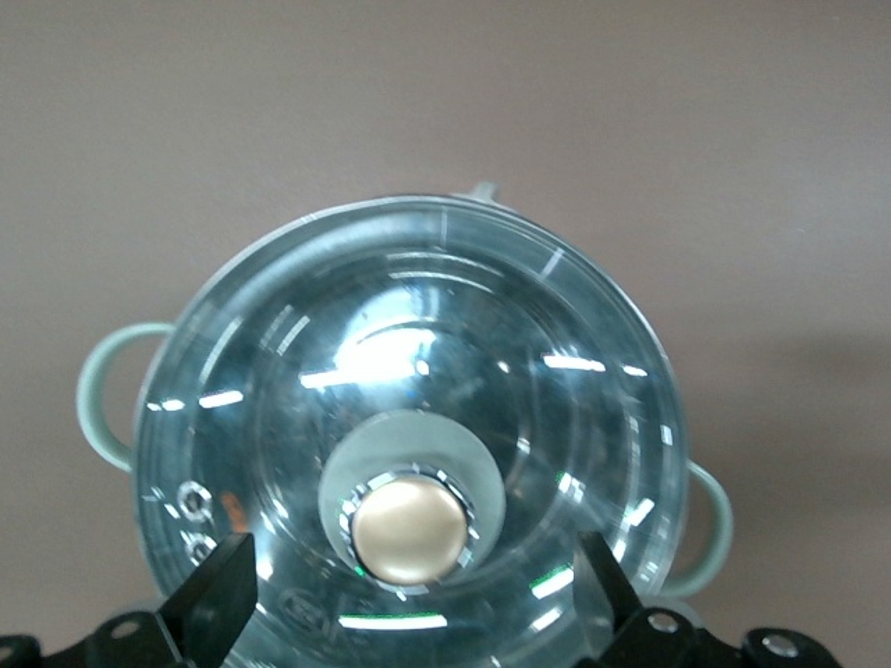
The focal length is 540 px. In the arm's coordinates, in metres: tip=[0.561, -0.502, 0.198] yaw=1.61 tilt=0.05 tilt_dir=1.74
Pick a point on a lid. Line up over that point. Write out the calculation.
Lid: at (412, 448)
Spot straight below the gripper: (416, 520)
Offset right in the picture ≈ -0.001 m
Offset up in the picture ≈ 0.020 m
Picture right, in the arm's axes = (cos(yaw), sin(yaw)) = (cos(1.61), sin(1.61)) = (-0.039, 0.999)
Picture up, in the arm's axes = (-sin(yaw), cos(yaw)) = (-0.999, -0.039)
Move = offset right * picture right + offset up * picture up = -0.001 * (-0.039, 0.999) + 0.020 * (-0.999, -0.039) = (-0.020, -0.002) m
Goal = tip + move = (0.561, -0.502) + (-0.020, -0.002) = (0.541, -0.504) m
Distance to move = sqrt((-0.020)^2 + (-0.002)^2) = 0.02010 m
Lined up already (within 0.02 m)? 0.02010 >= 0.02, so no
